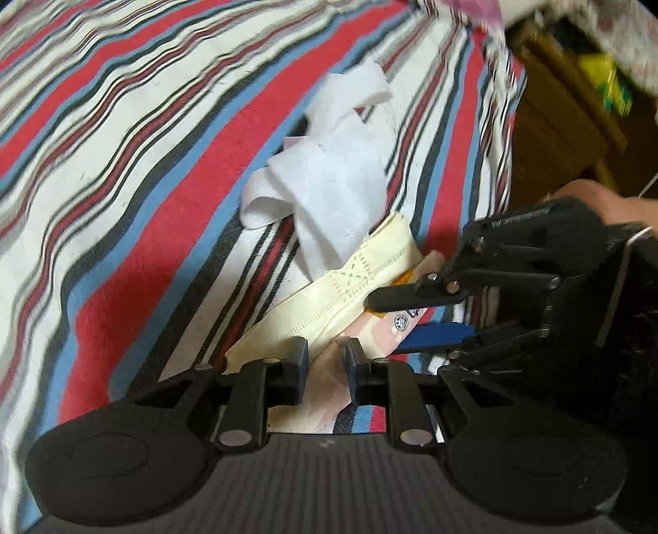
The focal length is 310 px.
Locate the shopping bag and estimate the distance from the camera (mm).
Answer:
(350, 287), 163 mm

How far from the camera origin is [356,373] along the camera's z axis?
0.336ft

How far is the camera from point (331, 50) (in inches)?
8.57

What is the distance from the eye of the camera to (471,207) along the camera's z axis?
0.781ft

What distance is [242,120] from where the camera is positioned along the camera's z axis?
169 millimetres

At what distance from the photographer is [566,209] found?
0.413ft

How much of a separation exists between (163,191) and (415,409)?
0.151m

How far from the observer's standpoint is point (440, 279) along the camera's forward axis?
0.161 metres

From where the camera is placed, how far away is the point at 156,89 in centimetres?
15.3

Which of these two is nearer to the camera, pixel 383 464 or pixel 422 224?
pixel 383 464

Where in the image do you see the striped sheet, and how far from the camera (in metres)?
[144,185], 0.138 metres

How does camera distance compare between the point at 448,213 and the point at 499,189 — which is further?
the point at 499,189

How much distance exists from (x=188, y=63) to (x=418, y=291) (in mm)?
220

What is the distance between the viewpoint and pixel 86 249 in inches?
4.65

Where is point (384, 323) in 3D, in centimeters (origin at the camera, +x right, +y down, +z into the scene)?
(3.2, 2.7, 16.5)

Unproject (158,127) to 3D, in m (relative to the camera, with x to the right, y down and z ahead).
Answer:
(-0.100, -0.087, 0.148)

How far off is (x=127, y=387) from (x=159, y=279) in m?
0.053

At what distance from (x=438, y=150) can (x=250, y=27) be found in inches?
7.92

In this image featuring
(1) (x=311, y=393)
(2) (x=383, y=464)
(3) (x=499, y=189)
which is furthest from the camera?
(3) (x=499, y=189)
